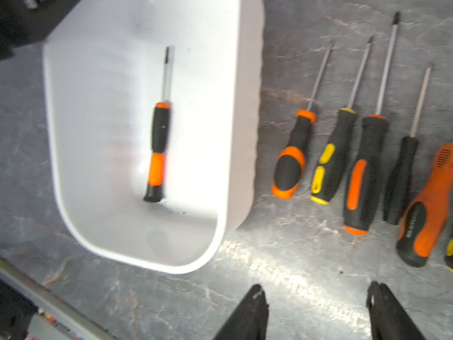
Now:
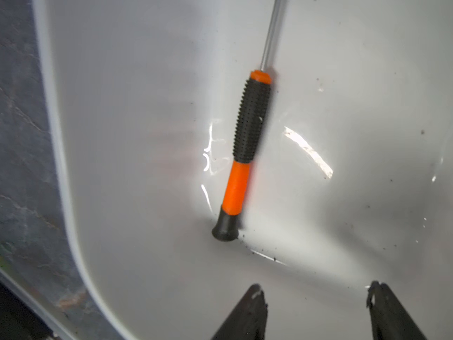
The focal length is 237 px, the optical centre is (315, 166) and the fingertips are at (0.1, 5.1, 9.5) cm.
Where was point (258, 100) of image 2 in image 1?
[162, 117]
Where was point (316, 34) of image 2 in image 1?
[188, 82]
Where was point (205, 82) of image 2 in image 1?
[136, 113]
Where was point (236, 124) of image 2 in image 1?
[151, 131]
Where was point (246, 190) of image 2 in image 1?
[162, 171]
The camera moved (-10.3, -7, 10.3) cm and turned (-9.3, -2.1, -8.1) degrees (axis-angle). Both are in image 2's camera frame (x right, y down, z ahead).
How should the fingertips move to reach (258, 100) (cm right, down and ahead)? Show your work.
In image 1: (162, 117)
Lens distortion: small
Corrected for the turn = (162, 117) rotated by (9.3, 2.1, 8.1) degrees = (177, 55)
Disparity in x = 177 - 258 = -81 px
Pixels from centre = 177 - 315 = -138 px
Depth = (focal length * move right - pixels from centre * move ahead) / disparity = (237 * (-10.3) - (-138) * 10.3) / (-81) = (-2441.1 - (-1421.4)) / (-81) = -1019.7 / (-81) = 12.6 cm
Right of the camera ~ -3.0 cm
Down from the camera ~ -3.2 cm
From the fingertips = (right, down, depth) - fingertips = (-3.0, -3.2, 12.6) - (0.1, 5.1, 9.5) = (-3.1, -8.3, 3.1) cm
Between the fingers? no
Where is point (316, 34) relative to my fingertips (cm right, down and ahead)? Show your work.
In image 1: (188, 82)
Lens distortion: small
Corrected for the turn = (188, 82) rotated by (9.3, 2.1, 8.1) degrees = (206, 20)
Disparity in x = 206 - 316 = -110 px
Pixels from centre = 206 - 315 = -109 px
Depth = (focal length * move right - pixels from centre * move ahead) / disparity = (237 * (-10.3) - (-109) * 10.3) / (-110) = (-2441.1 - (-1122.7)) / (-110) = -1318.4 / (-110) = 12.0 cm
Right of the camera ~ 0.0 cm
Down from the camera ~ -6.2 cm
From the fingertips = (right, down, depth) - fingertips = (0.0, -6.2, 12.0) - (0.1, 5.1, 9.5) = (-0.1, -11.3, 2.5) cm
Between the fingers? no
